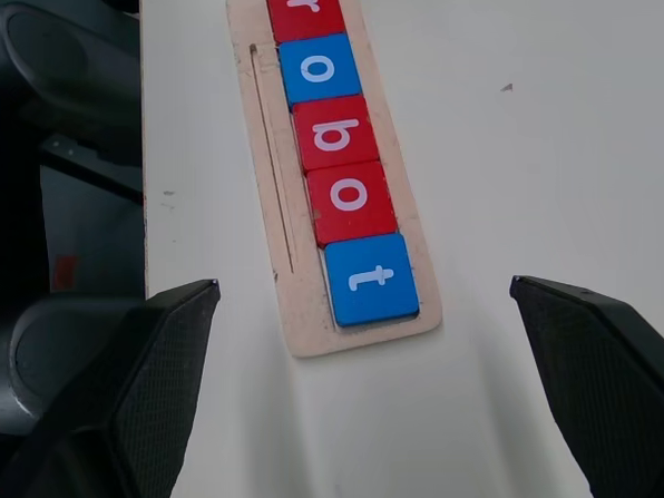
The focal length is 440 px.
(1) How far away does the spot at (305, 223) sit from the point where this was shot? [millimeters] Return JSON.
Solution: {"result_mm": 162}
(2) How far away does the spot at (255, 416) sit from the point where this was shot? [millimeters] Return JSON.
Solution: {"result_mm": 151}
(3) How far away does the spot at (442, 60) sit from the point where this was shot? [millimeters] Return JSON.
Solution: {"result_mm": 188}
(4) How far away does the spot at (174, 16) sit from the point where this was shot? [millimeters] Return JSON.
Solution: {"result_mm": 200}
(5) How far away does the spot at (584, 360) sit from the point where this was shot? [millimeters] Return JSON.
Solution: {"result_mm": 77}
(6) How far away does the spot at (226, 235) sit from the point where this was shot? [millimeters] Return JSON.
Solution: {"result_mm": 166}
